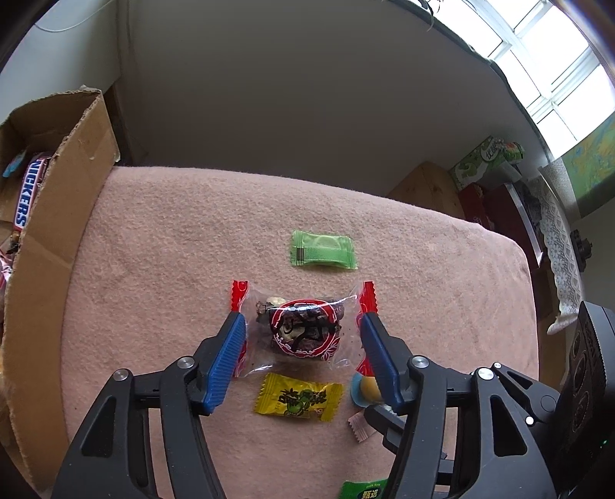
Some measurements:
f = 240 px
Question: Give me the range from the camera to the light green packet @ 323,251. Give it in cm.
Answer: That's 15.8 cm.

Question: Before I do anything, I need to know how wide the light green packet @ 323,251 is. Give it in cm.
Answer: About 2.2 cm across.

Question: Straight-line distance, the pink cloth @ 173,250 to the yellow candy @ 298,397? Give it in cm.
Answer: 11.4 cm

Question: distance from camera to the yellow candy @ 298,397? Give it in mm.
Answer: The yellow candy @ 298,397 sits about 116 mm away.

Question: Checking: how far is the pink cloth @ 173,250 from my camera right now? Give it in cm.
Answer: Estimated at 12.9 cm.

